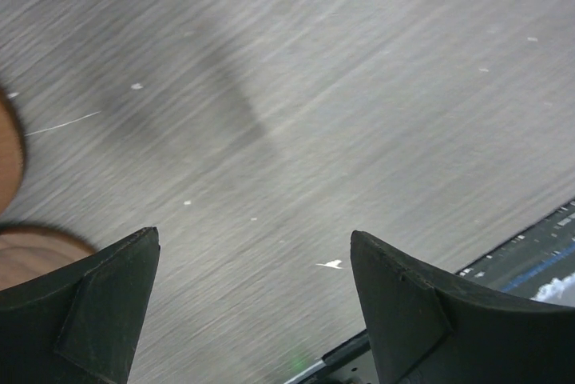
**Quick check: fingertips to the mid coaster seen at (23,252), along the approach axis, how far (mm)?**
18 mm.

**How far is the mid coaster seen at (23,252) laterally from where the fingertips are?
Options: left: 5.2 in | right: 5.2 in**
left: 5.2 in

